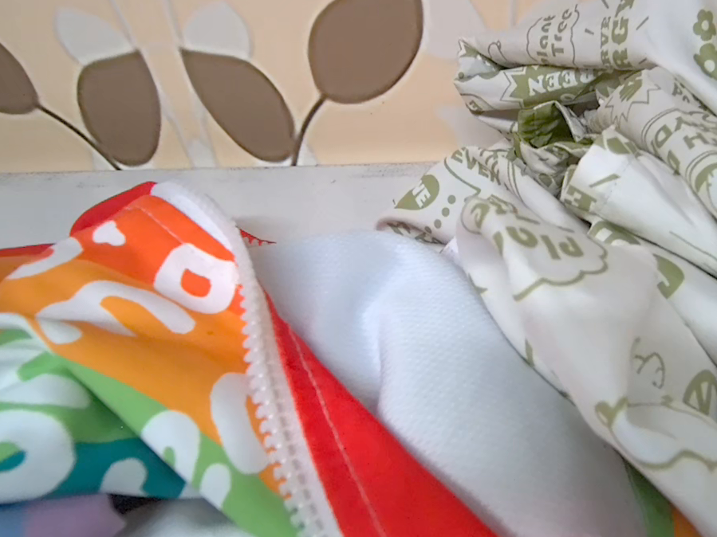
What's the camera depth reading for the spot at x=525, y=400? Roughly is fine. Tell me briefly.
The spot at x=525, y=400 sits about 13 cm away.
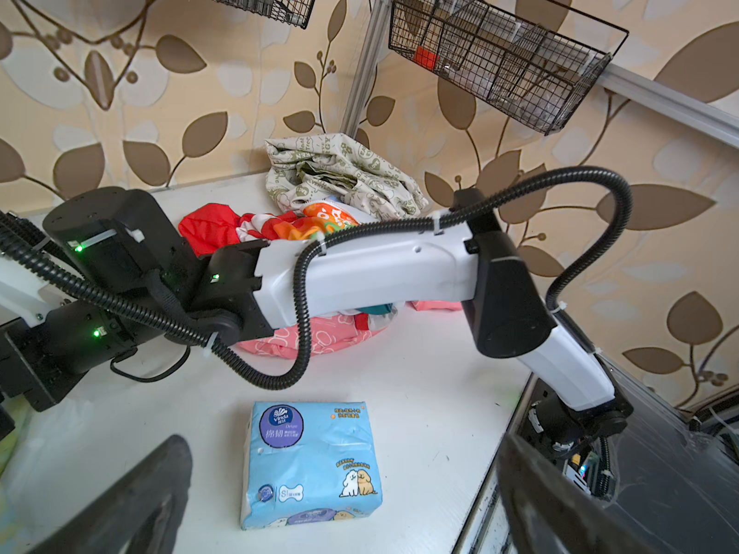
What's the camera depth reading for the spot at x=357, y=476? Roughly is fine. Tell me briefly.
The spot at x=357, y=476 sits about 31 cm away.
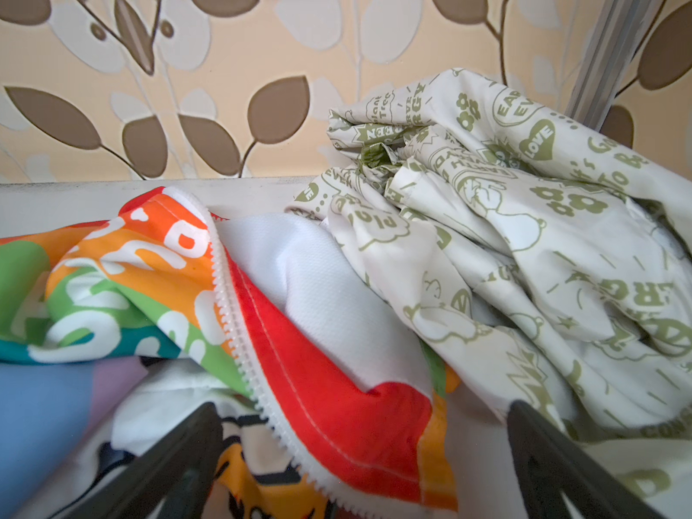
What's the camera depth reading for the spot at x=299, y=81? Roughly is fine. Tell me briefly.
The spot at x=299, y=81 sits about 41 cm away.
